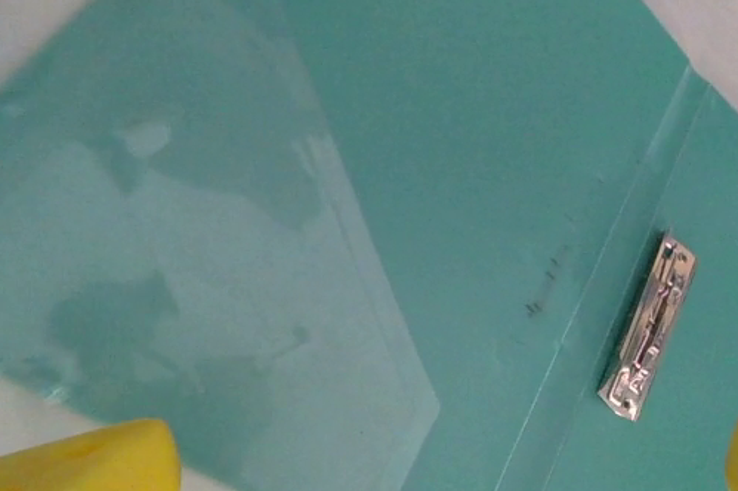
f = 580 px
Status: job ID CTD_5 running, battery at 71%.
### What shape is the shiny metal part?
Long and narrow

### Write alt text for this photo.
An open green folder with a clear pocket and a metal clip lies on a pale surface.

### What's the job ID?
The job ID is CTD_5.

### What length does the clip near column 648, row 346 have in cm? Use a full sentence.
The physical length of the clip near column 648, row 346 comes to roughly 9.5 centimeters.

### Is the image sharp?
No, it's a bit soft and grainy

